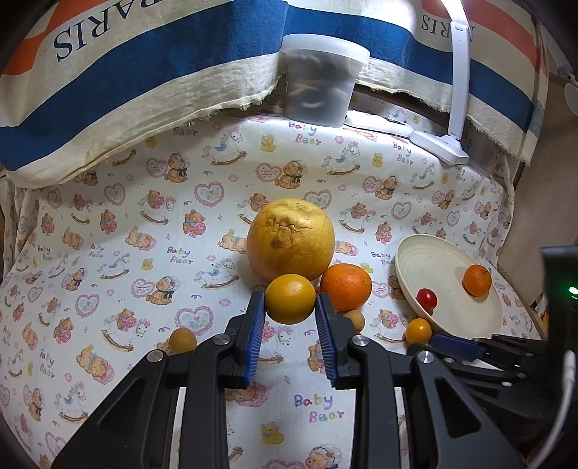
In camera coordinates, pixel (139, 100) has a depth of 13.3 centimeters.
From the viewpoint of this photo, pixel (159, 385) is 5.2 centimeters away.
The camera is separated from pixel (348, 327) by 8.9 centimeters.
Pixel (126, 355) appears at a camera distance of 13.4 centimeters.
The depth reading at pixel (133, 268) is 21.0 centimeters.
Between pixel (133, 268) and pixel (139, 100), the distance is 17.9 centimeters.
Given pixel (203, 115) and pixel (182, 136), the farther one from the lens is pixel (182, 136).
